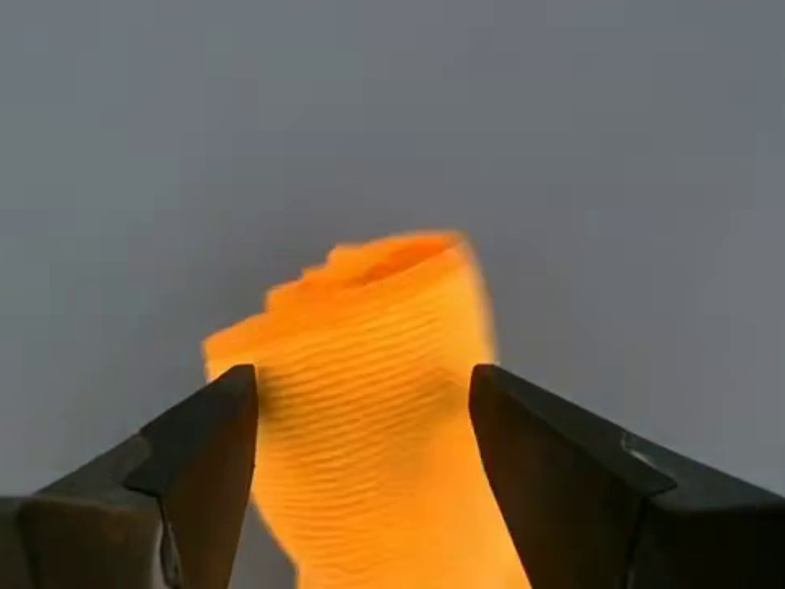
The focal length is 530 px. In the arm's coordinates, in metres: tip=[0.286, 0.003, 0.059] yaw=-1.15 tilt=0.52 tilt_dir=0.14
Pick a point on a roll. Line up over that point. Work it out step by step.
Roll: pixel (376, 411)
Where the gripper would land: (364, 393)
Error right in the image ≈ 0.001 m
Error up in the image ≈ -0.004 m
Image right, in the arm's axes = (cos(yaw), sin(yaw)) = (cos(-1.15), sin(-1.15)) = (0.408, -0.913)
Image up, in the arm's axes = (-sin(yaw), cos(yaw)) = (0.913, 0.408)
Move = error right × image right + error up × image up = 0.001 × (0.408, -0.913) + (-0.004) × (0.913, 0.408) = (-0.003, -0.003) m
Target = tip + move = (0.286, 0.003) + (-0.003, -0.003) = (0.283, 0.000) m
Length of the move = √((-0.003)² + (-0.003)²) = 0.004 m
Lined up before the move (within 0.02 m)? 0.004 < 0.02, so yes
